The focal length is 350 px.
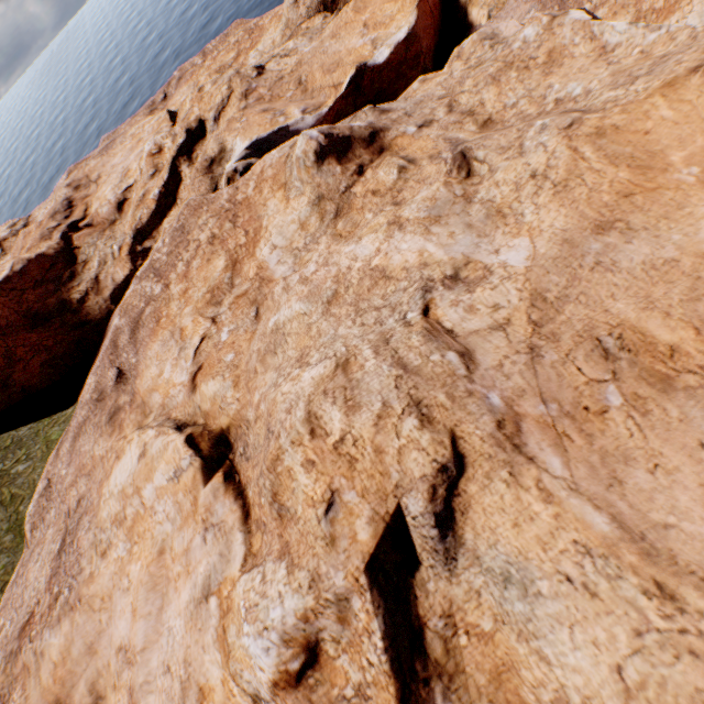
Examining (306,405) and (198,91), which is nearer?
(306,405)

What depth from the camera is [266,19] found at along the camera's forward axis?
2012 inches

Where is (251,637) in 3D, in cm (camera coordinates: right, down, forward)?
(-314, 891, 1098)

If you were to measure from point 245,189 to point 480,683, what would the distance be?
2786 centimetres

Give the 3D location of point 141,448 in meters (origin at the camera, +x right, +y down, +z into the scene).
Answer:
(-10.83, 4.95, 18.09)

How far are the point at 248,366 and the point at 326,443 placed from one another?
8165 mm

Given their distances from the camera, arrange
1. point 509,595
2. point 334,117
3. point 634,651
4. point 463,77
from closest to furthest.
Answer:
point 634,651 → point 509,595 → point 463,77 → point 334,117

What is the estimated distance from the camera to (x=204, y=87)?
37.9 meters

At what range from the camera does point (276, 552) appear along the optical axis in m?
12.4

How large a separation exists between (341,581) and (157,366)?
17.1m

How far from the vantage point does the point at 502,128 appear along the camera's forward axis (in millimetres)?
18359

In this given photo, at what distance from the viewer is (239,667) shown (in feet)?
38.3

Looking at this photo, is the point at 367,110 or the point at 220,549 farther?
the point at 367,110

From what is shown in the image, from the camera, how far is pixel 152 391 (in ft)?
68.9

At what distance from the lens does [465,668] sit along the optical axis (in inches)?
392

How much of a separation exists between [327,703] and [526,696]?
5495mm

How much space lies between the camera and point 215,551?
13.8 metres

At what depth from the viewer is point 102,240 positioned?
35906 mm

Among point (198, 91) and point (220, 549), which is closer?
point (220, 549)

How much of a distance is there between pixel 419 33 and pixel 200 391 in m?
33.5

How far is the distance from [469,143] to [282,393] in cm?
1554

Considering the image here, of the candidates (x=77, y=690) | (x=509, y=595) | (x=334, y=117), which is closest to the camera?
(x=509, y=595)

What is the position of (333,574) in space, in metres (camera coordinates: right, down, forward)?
(-0.56, 6.82, 10.77)
